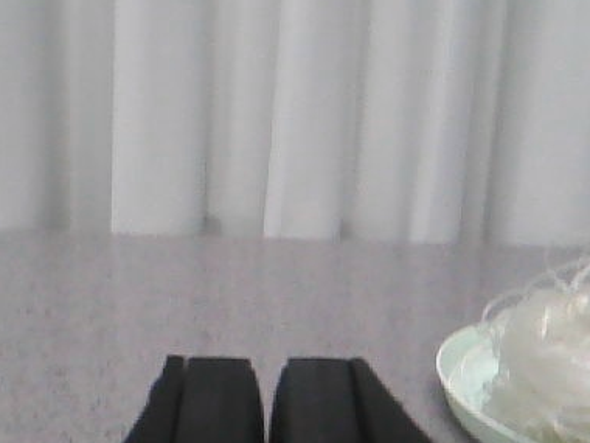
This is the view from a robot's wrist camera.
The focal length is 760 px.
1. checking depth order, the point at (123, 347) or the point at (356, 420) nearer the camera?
I'd say the point at (356, 420).
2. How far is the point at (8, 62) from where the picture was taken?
The camera is 68.2 cm from the point at (8, 62).
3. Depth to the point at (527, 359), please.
Around 33.6 cm.
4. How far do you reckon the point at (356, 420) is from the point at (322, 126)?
62.8 cm or so.
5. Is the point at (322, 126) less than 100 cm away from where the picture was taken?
yes
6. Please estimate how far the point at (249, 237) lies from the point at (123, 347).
It comes to 31.4 cm.
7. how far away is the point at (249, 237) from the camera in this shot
Close to 75.3 cm.
